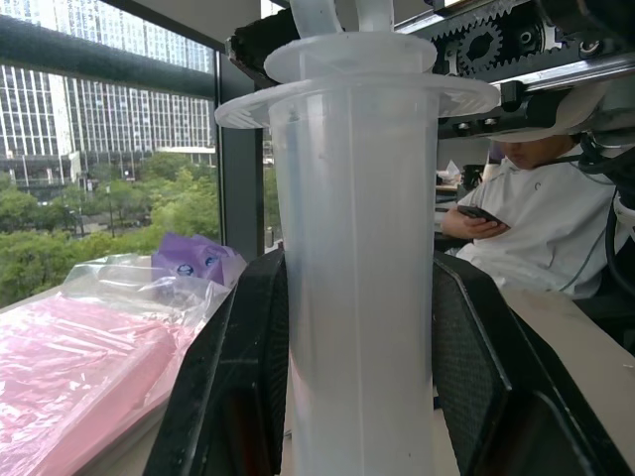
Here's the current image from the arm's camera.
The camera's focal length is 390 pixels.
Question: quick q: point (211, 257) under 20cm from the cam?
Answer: no

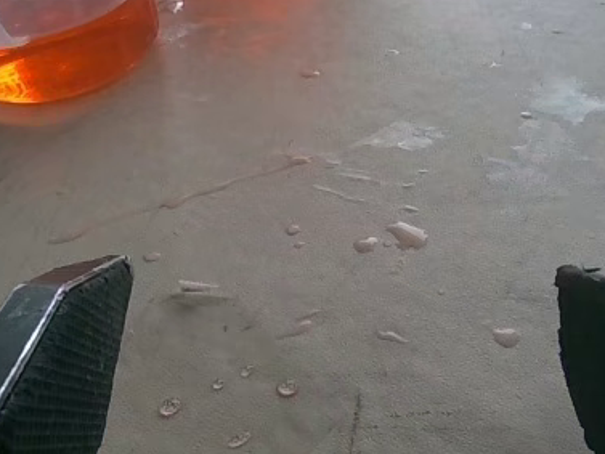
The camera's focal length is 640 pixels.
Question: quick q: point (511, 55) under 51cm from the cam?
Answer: yes

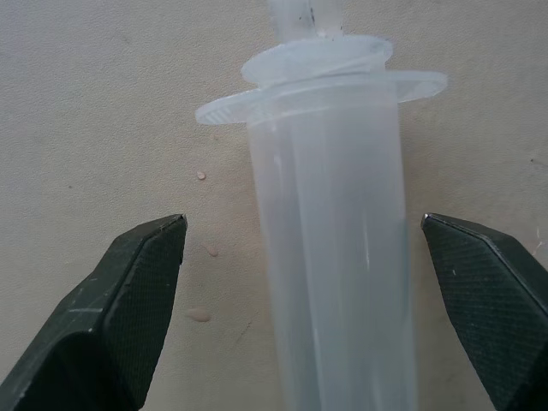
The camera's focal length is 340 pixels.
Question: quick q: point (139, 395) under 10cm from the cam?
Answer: yes

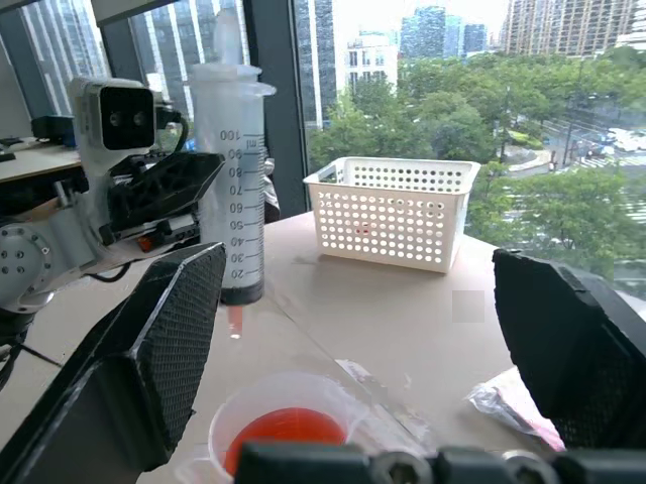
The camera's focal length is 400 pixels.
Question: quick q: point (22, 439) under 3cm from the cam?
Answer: no

